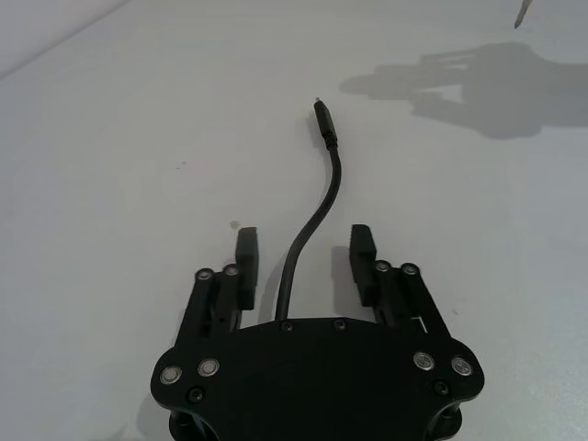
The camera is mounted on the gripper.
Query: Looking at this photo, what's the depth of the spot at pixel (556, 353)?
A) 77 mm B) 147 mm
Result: B
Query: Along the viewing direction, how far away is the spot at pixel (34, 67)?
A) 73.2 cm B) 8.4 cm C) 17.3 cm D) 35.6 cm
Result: D
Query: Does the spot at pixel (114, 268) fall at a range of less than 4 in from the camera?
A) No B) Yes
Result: A
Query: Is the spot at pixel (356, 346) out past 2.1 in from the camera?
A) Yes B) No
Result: A
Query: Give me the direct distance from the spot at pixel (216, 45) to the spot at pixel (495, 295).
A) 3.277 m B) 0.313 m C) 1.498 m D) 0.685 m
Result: B
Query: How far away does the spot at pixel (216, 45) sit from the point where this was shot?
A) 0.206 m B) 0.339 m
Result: B
